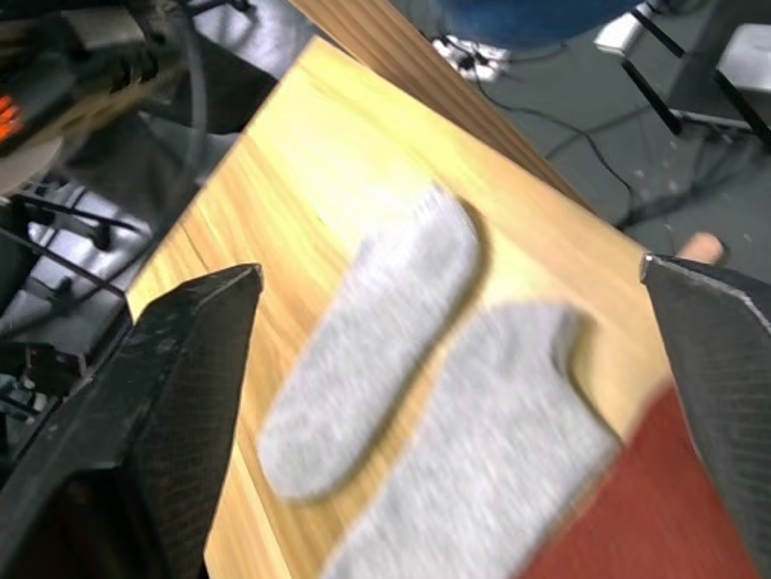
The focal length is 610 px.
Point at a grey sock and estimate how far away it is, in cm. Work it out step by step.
Position in the image: (413, 270)
Edge pixels: (276, 492), (456, 198)
Apparent size = √((456 − 276)² + (492 − 198)²) = 345 px
True size ≈ 18.5 cm
Distance from the camera = focal length × true size / apparent size = 610 × 18.5 / 345 = 32.7 cm
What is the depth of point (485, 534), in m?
0.25
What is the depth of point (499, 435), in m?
0.26
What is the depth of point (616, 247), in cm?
28.0
